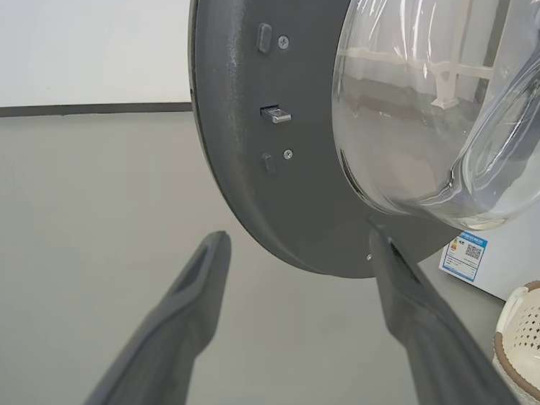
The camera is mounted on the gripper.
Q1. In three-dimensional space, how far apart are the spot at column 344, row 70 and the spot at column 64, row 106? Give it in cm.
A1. About 173.9 centimeters, straight-line.

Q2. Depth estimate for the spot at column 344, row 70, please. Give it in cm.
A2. It's 22.8 centimeters away.

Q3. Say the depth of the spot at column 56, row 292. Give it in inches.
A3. Somewhere near 29.3 inches.

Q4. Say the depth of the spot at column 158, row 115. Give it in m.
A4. Maybe 1.585 meters.

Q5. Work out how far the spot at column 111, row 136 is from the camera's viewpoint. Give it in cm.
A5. 141.5 centimeters, roughly.

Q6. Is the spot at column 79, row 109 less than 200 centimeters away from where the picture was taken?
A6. yes

